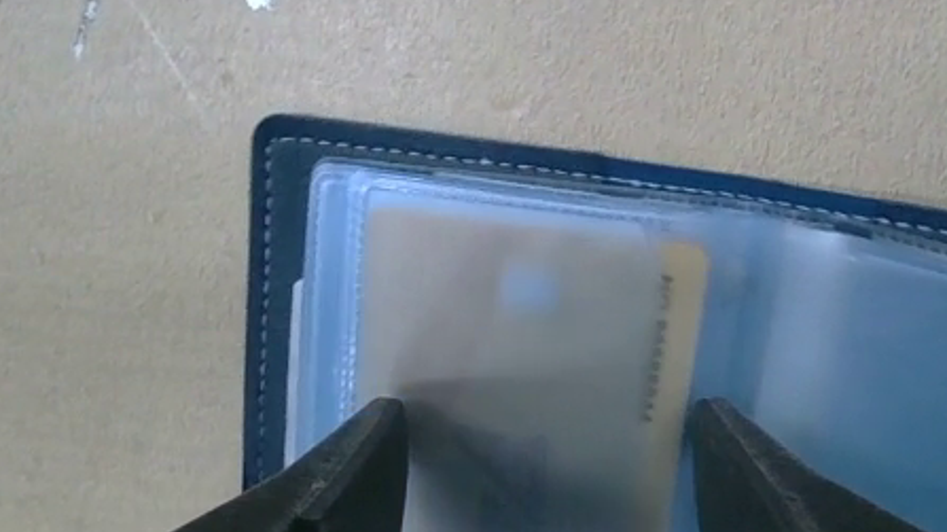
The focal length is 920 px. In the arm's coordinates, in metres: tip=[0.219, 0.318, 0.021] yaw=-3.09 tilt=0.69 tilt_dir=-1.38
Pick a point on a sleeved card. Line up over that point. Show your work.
Sleeved card: at (534, 321)
Spot straight below the gripper: (552, 412)
Error right in the picture ≈ -0.003 m
Error up in the picture ≈ 0.015 m
Picture right, in the arm's axes = (cos(yaw), sin(yaw)) = (cos(-3.09), sin(-3.09)) = (-0.999, -0.052)
Picture up, in the arm's axes = (-sin(yaw), cos(yaw)) = (0.052, -0.999)
Move = error right × picture right + error up × picture up = -0.003 × (-0.999, -0.052) + 0.015 × (0.052, -0.999) = (0.004, -0.015) m
Target = tip + move = (0.219, 0.318) + (0.004, -0.015) = (0.223, 0.303) m
Length of the move = √(0.004² + (-0.015)²) = 0.016 m
Lined up to begin with (within 0.02 m)? 0.016 < 0.02, so yes
